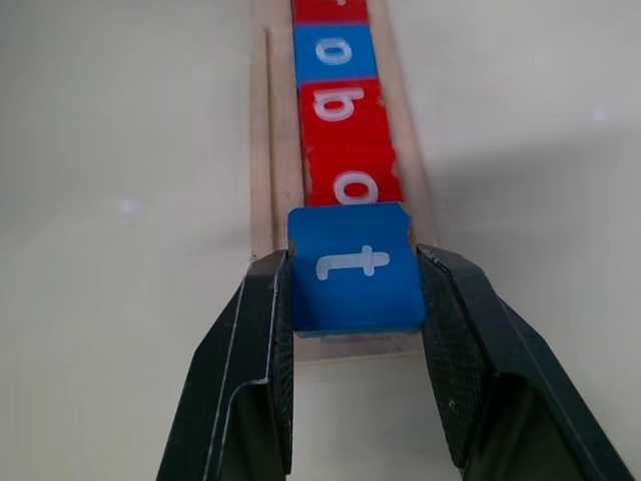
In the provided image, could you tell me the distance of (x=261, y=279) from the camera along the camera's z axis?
0.259 ft

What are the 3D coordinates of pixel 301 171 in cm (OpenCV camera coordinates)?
(-0.5, -2.4, 13.7)

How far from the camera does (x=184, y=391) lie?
0.06m

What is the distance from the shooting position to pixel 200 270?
0.416 feet

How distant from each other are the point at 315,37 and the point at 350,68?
0.02 metres

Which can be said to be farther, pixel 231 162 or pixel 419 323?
pixel 231 162

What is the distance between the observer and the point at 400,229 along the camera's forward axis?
96 millimetres

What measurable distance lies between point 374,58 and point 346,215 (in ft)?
0.28

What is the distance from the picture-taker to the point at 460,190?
5.24 inches

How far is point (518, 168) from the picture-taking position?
0.454 feet

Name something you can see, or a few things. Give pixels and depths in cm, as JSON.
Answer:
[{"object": "blue block", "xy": [353, 265], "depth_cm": 9.3}]

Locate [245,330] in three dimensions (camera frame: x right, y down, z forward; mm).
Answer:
(-12, 15, 66)

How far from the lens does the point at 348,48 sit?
15.5 cm

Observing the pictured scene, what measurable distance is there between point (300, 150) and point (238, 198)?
0.03 m

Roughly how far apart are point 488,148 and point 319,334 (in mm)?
96

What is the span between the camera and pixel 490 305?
2.66 inches

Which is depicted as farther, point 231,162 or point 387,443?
point 231,162

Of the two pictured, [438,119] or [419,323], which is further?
[438,119]
